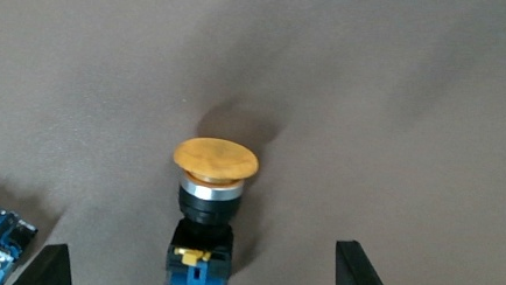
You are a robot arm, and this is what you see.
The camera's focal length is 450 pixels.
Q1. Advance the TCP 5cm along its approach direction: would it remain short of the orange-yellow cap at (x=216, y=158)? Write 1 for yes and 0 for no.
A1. 0

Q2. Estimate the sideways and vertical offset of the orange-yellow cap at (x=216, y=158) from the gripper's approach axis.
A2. 0.4cm right, then 2.4cm up

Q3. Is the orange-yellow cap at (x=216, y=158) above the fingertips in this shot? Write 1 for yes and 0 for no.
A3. 1

